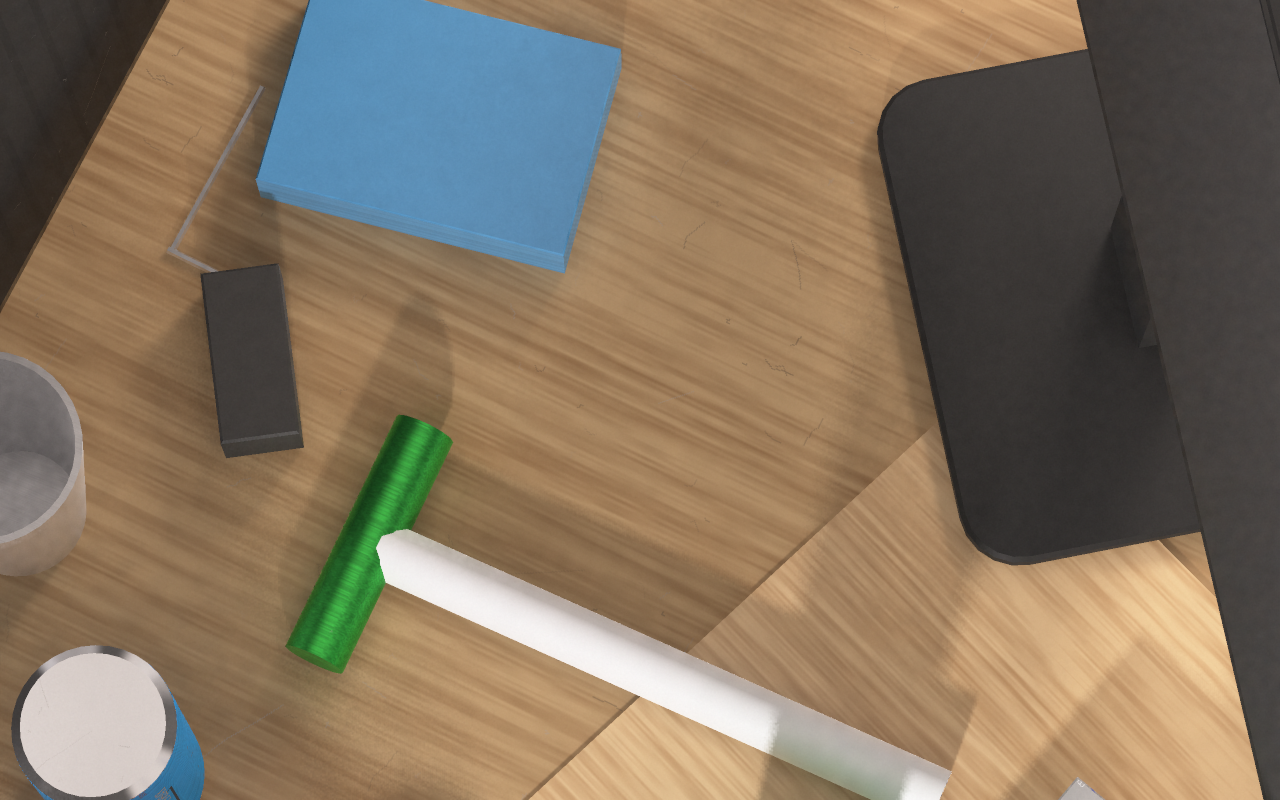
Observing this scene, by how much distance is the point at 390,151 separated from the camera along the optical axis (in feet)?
6.408

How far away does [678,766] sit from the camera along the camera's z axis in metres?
1.912

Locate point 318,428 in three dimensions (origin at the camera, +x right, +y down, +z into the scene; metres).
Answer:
(-0.139, 0.012, 1.951)

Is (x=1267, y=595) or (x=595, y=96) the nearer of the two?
(x=1267, y=595)

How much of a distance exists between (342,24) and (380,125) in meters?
0.049

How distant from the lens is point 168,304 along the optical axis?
1.966 metres

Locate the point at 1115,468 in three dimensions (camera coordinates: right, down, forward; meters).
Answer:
(0.203, 0.029, 1.934)

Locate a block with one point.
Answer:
[251,360]

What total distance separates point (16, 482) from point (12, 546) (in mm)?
106

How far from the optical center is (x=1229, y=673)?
192.1cm

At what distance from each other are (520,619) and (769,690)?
0.109 metres

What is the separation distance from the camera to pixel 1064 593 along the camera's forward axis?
1930 mm

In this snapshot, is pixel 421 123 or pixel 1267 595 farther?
pixel 421 123

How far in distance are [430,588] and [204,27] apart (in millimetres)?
279

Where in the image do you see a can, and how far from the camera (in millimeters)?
[104,730], 1795 millimeters

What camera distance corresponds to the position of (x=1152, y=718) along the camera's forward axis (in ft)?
6.288

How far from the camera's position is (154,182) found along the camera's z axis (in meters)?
1.979

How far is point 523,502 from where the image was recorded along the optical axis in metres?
1.943
